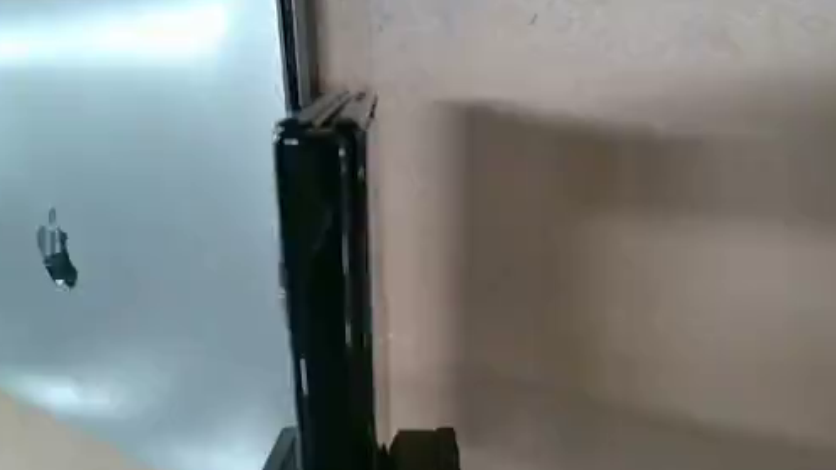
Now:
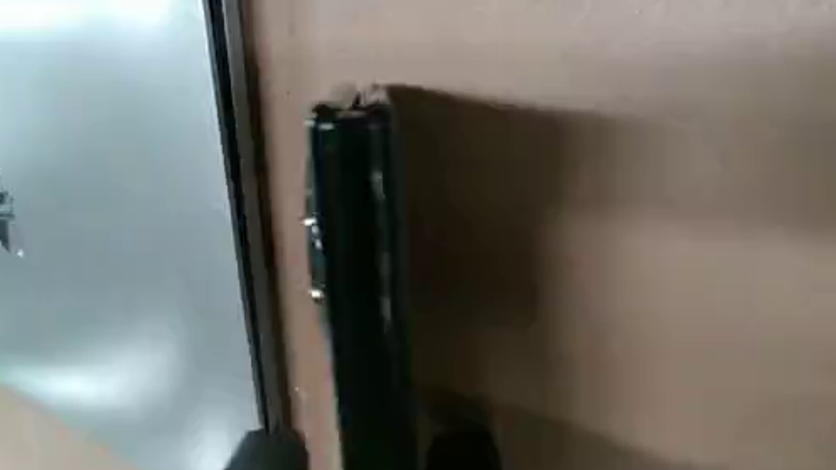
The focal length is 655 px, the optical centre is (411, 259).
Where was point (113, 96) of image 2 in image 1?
[182, 143]
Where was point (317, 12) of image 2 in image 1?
[381, 81]
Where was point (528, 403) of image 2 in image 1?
[561, 409]
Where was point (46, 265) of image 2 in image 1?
[94, 291]
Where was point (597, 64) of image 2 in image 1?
[626, 136]
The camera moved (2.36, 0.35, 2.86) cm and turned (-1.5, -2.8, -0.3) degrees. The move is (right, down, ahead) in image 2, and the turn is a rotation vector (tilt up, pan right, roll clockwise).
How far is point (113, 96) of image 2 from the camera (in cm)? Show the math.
Match in image 1: (182, 143)
Lens distortion: small
With the camera's turn undone = (182, 143) rotated by (1.5, 2.8, 0.3) degrees = (217, 126)
Parallax in x = 217 - 113 = 104 px
Pixels from centre = 217 - 411 = -194 px
Depth = (focal length * move right - pixels from centre * move ahead) / parallax = (655 * 2.36 - (-194) * 2.86) / 104 = (1545.8 - (-554.84)) / 104 = 2100.64 / 104 = 20.2 cm
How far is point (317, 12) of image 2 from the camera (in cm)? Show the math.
Match in image 1: (381, 81)
Lens distortion: small
With the camera's turn undone = (381, 81) rotated by (1.5, 2.8, 0.3) degrees = (414, 63)
Parallax in x = 414 - 317 = 97 px
Pixels from centre = 414 - 411 = 3 px
Depth = (focal length * move right - pixels from centre * move ahead) / parallax = (655 * 2.36 - 3 * 2.86) / 97 = (1545.8 - 8.58) / 97 = 1537.22 / 97 = 15.8 cm
